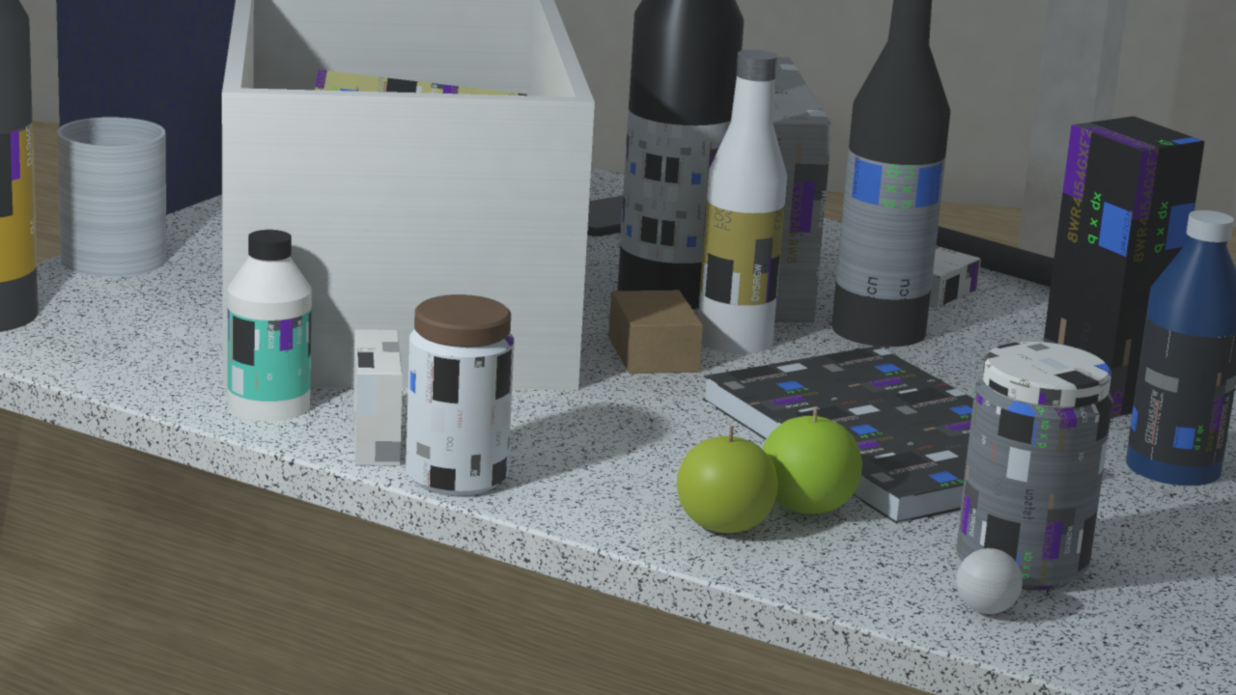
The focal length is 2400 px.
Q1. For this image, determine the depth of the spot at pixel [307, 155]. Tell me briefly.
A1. 1.69 meters from the camera.

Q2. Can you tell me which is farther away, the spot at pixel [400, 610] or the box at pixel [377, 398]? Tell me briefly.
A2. The more distant is the spot at pixel [400, 610].

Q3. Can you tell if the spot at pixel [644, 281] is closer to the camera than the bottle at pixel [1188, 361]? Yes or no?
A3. no

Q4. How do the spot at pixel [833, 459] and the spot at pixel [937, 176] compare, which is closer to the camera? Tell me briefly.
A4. The spot at pixel [833, 459] is in front.

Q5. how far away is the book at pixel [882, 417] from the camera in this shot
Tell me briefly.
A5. Roughly 1.71 meters from the viewpoint.

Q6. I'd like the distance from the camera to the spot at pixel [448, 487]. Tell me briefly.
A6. The depth is 1.58 meters.

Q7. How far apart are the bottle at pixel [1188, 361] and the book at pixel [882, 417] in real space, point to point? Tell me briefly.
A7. About 0.22 meters apart.

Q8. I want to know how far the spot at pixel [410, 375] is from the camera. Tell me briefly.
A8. Roughly 1.58 meters from the viewpoint.

